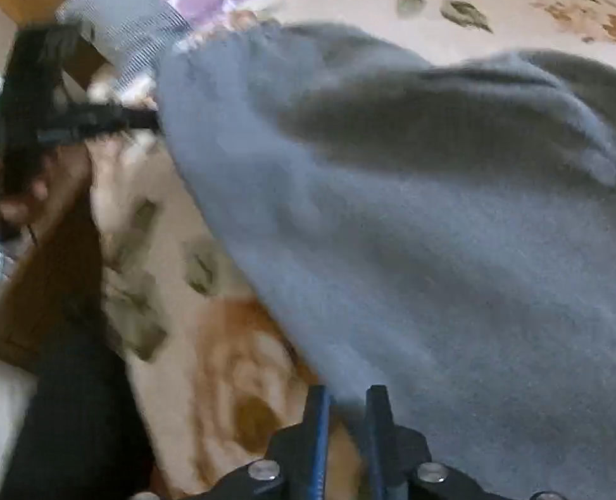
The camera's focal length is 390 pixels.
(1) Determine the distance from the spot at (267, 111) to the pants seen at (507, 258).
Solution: 7.2 in.
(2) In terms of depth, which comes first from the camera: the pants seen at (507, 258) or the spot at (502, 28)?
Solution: The pants seen at (507, 258).
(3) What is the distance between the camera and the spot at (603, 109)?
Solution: 5.8 in.
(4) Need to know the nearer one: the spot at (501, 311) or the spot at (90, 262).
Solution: The spot at (501, 311).
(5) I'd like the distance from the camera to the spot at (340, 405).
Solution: 5.7 in.
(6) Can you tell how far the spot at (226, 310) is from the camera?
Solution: 8.8 in.
